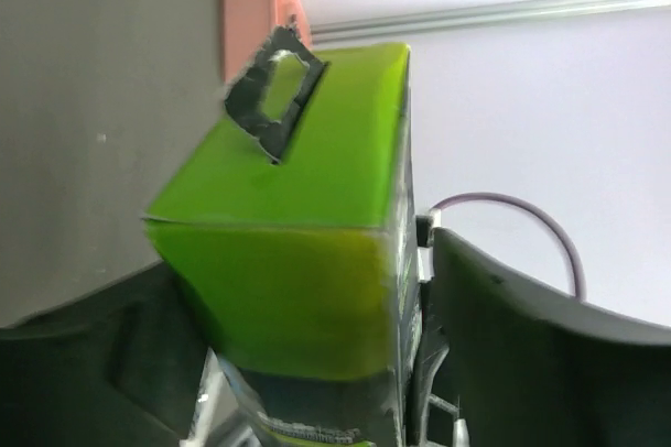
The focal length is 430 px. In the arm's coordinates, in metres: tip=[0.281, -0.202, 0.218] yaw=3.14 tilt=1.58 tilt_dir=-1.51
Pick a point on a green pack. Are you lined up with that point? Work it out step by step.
Green pack: pixel (290, 238)
Going straight down, the gripper lands: left of the image
Offset right in the image: about -0.054 m (measured parallel to the ground, though from here the point appears right of the landing spot)
Offset up in the image: about -0.040 m
Image right, in the arm's axes = (cos(yaw), sin(yaw)) = (cos(3.14), sin(3.14)) = (-1.000, 0.002)
Image up, in the arm's axes = (-sin(yaw), cos(yaw)) = (-0.002, -1.000)
Move = offset right * image right + offset up * image up = -0.054 * (-1.000, 0.002) + (-0.040) * (-0.002, -1.000) = (0.054, 0.040) m
Goal = tip + move = (0.281, -0.202) + (0.054, 0.040) = (0.335, -0.162) m
Distance to move = sqrt(0.054^2 + 0.040^2) = 0.067 m
Lined up (within 0.02 m)? 0.067 >= 0.02, so no
